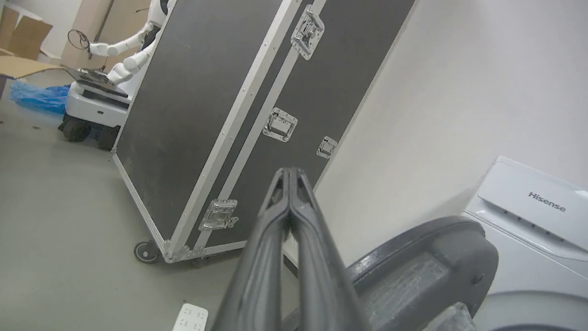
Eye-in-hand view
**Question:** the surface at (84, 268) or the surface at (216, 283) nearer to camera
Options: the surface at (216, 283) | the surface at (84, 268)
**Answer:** the surface at (84, 268)

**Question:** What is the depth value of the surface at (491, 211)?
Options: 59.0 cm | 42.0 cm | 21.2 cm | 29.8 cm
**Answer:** 42.0 cm

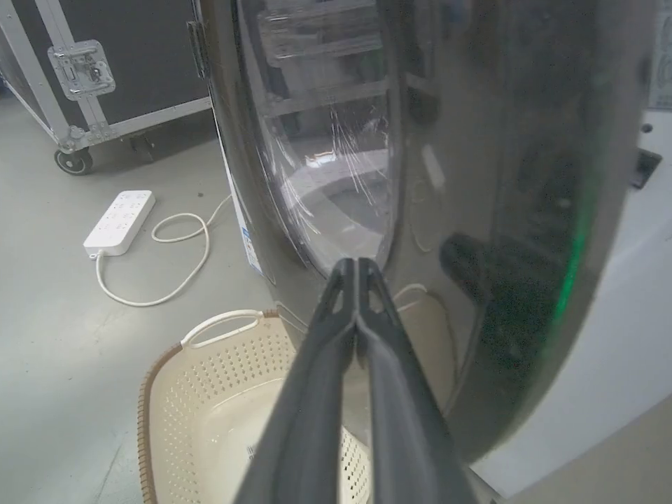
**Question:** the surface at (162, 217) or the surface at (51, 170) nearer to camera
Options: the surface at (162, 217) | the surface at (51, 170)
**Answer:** the surface at (162, 217)

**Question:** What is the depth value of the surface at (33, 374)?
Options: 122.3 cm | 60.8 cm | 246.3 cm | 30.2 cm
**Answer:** 60.8 cm

